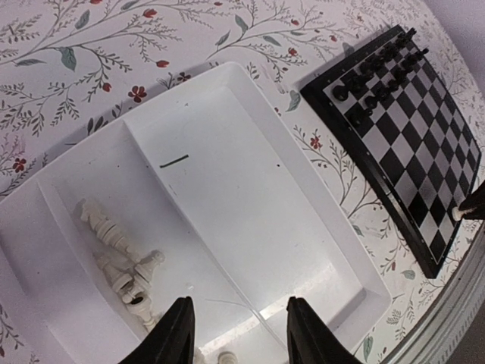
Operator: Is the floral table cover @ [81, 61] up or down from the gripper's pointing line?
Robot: up
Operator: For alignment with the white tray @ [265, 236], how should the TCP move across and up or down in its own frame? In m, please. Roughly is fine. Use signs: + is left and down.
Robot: [-0.02, 0.05]
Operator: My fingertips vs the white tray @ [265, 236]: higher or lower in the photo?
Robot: lower
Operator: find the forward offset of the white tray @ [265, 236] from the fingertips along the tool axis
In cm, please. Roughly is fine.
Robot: 11
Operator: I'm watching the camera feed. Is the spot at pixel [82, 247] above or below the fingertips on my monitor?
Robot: above
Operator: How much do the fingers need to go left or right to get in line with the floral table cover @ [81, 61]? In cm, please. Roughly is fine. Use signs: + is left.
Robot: 16
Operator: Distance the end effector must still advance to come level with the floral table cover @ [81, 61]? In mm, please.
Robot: 169
